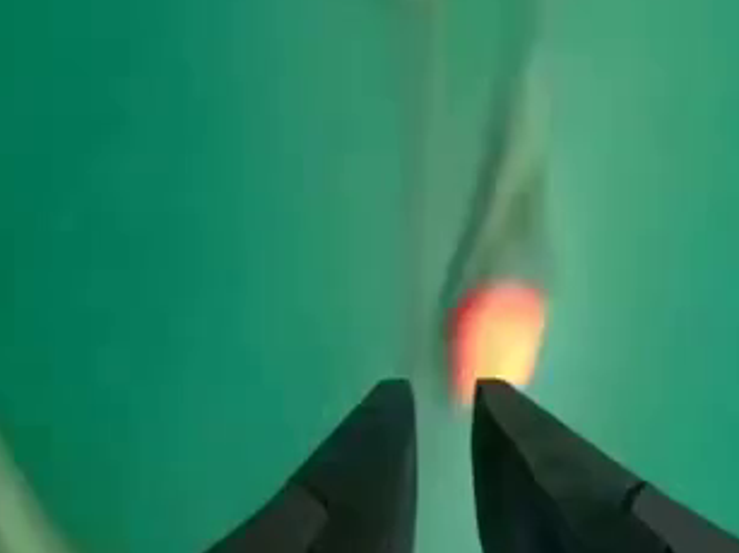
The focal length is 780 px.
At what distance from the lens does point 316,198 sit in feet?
1.111

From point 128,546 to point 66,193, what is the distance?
0.149 meters

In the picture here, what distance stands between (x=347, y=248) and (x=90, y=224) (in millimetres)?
110

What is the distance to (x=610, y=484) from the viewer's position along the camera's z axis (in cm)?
7.3

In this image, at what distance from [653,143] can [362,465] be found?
317mm

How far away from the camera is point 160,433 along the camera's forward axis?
31.7cm

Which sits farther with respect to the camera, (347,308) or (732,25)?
(732,25)

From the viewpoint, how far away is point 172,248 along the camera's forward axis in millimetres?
330

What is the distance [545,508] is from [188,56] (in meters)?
0.313

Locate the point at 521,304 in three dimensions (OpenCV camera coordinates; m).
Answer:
(0.065, 0.012, 0.336)

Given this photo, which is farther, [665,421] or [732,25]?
[732,25]

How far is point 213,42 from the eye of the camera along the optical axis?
0.347 m

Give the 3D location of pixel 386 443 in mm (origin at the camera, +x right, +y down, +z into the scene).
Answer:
(2, 18, 82)

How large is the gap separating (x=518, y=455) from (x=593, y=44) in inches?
12.58

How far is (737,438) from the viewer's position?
0.334 meters

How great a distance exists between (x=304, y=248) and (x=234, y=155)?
51mm

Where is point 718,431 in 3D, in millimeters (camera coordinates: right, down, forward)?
(151, 67, 334)

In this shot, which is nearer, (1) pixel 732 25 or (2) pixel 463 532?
(2) pixel 463 532

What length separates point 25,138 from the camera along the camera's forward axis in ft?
1.096

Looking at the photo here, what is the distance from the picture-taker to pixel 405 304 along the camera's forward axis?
1.094 feet

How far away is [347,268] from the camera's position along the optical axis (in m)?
0.334
